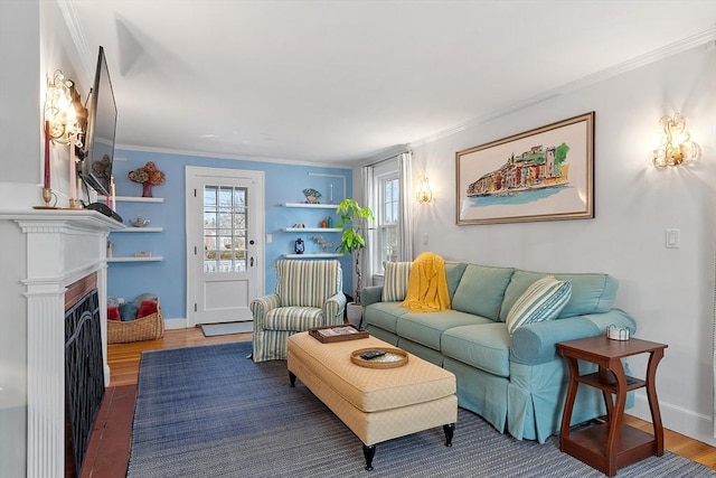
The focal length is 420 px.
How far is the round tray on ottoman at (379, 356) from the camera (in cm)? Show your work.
Edges: (350, 358), (408, 358)
True span ≈ 35.0 cm
Span in pixels = 408 - 350 = 58 px
Distance from the camera = focal length · true span / span in pixels = 420 · 35.0 / 58 = 253.4 cm
